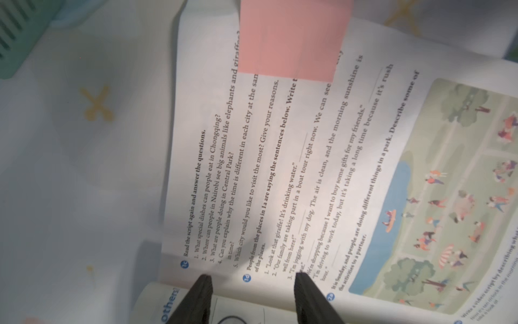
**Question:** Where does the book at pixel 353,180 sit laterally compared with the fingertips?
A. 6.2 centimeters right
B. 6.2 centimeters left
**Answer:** A.

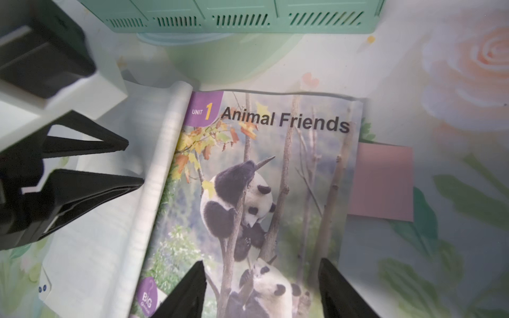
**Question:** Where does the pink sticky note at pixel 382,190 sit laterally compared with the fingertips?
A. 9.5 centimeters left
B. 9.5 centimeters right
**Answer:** B.

